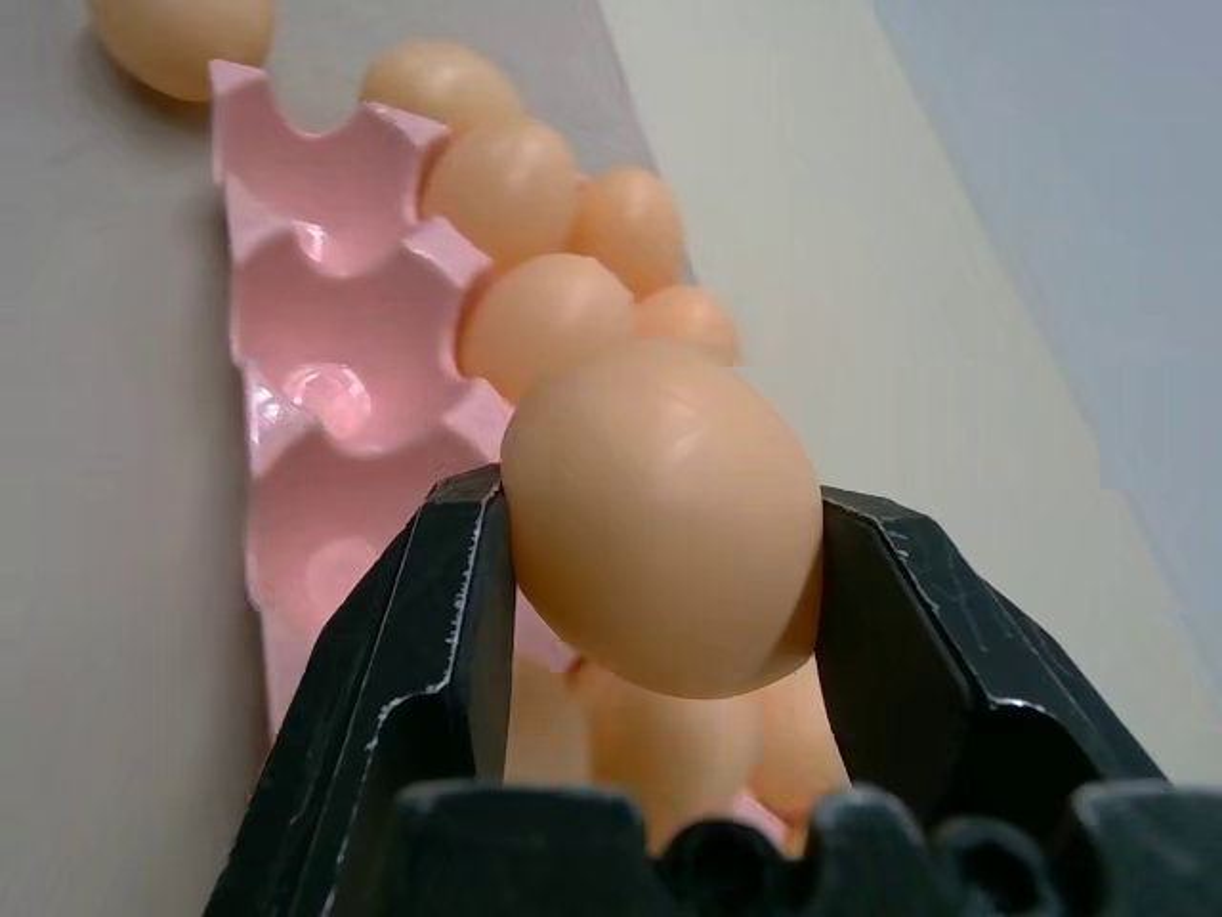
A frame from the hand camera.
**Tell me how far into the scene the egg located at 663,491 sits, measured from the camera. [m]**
0.080 m

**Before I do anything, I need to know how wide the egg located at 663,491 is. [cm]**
3.6 cm

